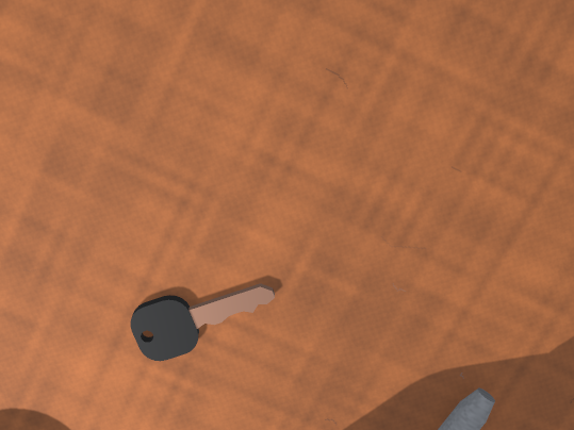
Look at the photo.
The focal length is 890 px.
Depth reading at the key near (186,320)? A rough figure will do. 27 centimetres
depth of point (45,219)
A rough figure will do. 26 centimetres
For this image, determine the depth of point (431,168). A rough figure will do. 26 centimetres
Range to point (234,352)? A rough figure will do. 28 centimetres
